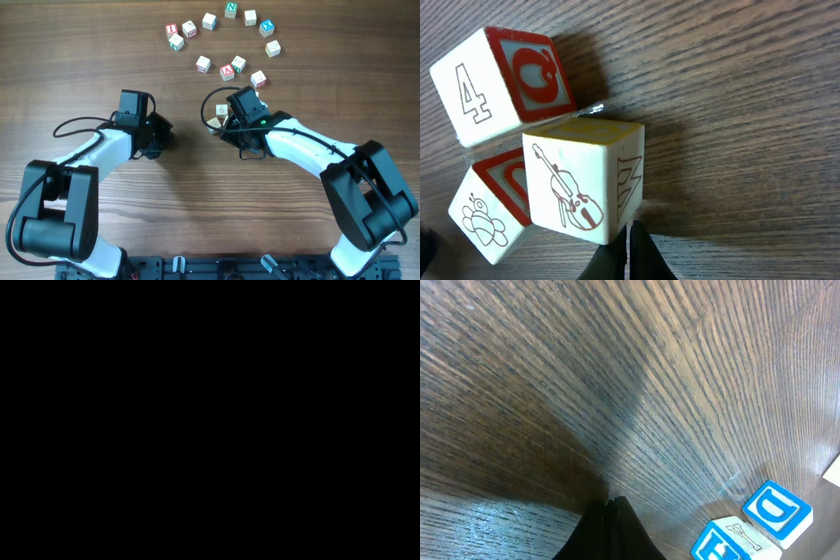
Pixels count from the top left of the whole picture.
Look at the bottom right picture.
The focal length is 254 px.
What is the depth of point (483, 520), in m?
0.074
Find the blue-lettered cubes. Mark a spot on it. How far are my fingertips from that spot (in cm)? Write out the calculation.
Where the fingertips would meet: pixel (607, 510), depth ≈ 9.5 cm
Blue-lettered cubes: pixel (776, 509), depth ≈ 16.6 cm
Ahead = object depth - fingertip depth = 16.6 - 9.5 = 7.1 cm
Right of the fingertips ≈ 11.1 cm
Down from the fingertips ≈ 2.5 cm
Straight-line distance = sqrt(ahead^2 + right^2 + down^2) = sqrt(7.1^2 + 11.1^2 + 2.5^2) = 13.4 cm
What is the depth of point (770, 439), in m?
0.148
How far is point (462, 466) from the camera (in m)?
0.063
